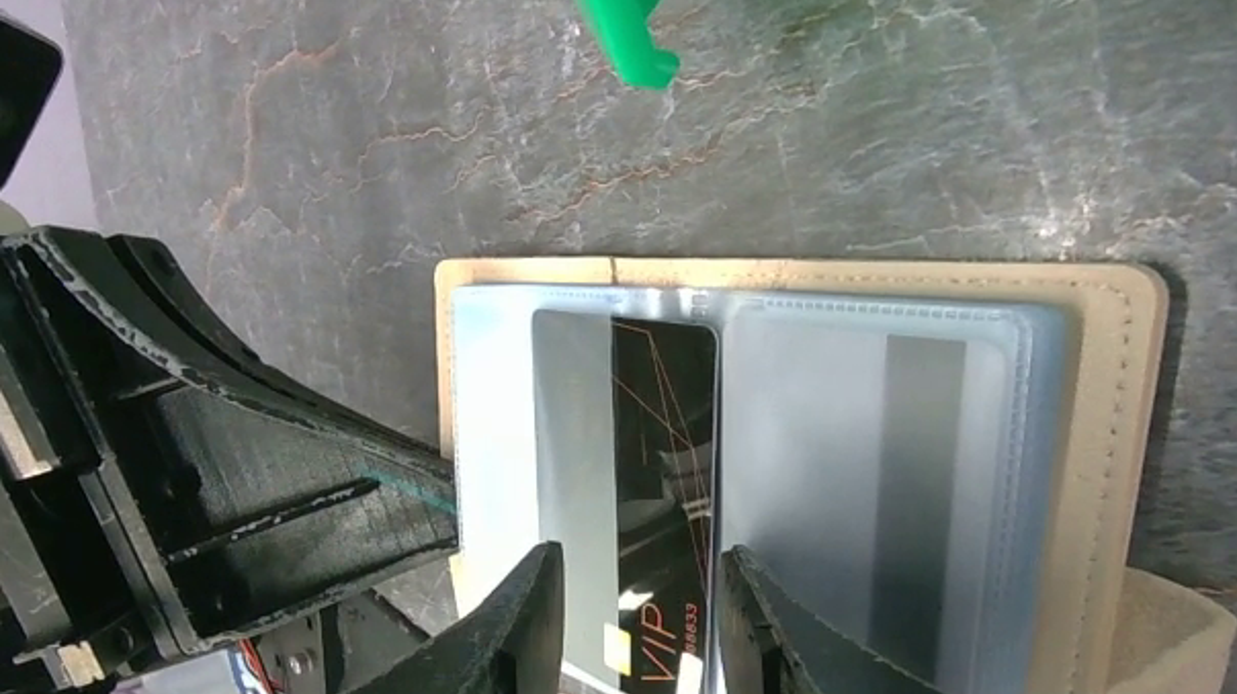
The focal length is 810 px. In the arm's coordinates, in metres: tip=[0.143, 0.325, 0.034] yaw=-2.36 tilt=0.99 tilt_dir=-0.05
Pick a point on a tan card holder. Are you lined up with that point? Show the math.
Tan card holder: pixel (1135, 639)
Going straight down, the gripper lands at: (698, 545)
Error right in the image ≈ 0.076 m
Error up in the image ≈ 0.001 m
Image right, in the arm's axes = (cos(yaw), sin(yaw)) = (cos(-2.36), sin(-2.36)) = (-0.710, -0.704)
Image up, in the arm's axes = (-sin(yaw), cos(yaw)) = (0.704, -0.710)
Move = error right * image right + error up * image up = 0.076 * (-0.710, -0.704) + 0.001 * (0.704, -0.710) = (-0.053, -0.054) m
Goal = tip + move = (0.143, 0.325) + (-0.053, -0.054) = (0.090, 0.271) m
Distance to move = sqrt((-0.053)^2 + (-0.054)^2) = 0.076 m
Lined up (within 0.02 m)? 0.076 >= 0.02, so no
